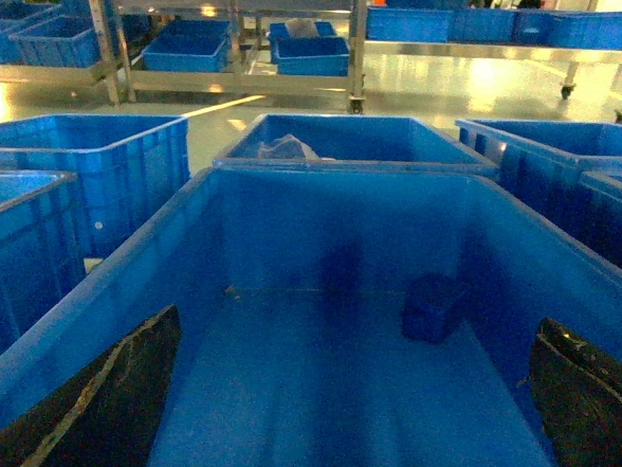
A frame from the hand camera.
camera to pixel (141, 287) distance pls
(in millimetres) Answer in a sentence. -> Pixel (141, 287) appears at a camera distance of 283 mm.
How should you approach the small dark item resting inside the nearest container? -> From above, clear of the walls.
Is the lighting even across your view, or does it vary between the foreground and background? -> It varies: the foreground is dim while the floor in the background is brightly lit.
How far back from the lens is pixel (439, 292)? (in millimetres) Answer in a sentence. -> From the lens, pixel (439, 292) is about 446 mm away.
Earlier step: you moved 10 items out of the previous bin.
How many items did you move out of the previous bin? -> 10 items
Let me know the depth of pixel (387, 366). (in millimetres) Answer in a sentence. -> Relative to the camera, pixel (387, 366) sits at a depth of 418 mm.
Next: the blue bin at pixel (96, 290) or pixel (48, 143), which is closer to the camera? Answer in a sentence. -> Between the blue bin at pixel (96, 290) and pixel (48, 143), the lens is nearest to the blue bin at pixel (96, 290).
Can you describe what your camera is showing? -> My dark gripper fingers are over a large blue bin with a small dark object inside, with more blue bins around it and metal racks holding others in the background.
